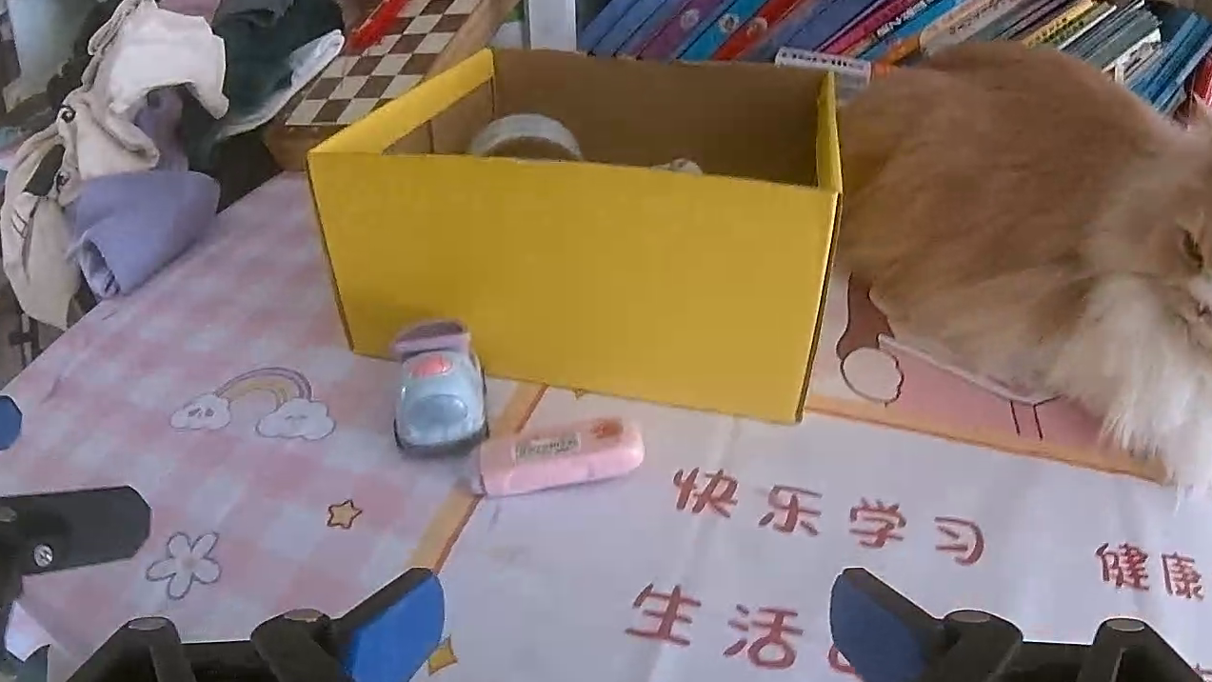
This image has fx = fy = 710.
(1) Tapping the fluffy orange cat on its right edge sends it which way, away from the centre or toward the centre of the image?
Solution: toward the centre
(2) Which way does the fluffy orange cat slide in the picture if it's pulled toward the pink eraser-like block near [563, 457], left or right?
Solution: left
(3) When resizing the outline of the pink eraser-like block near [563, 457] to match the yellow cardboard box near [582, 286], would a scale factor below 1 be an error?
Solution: yes
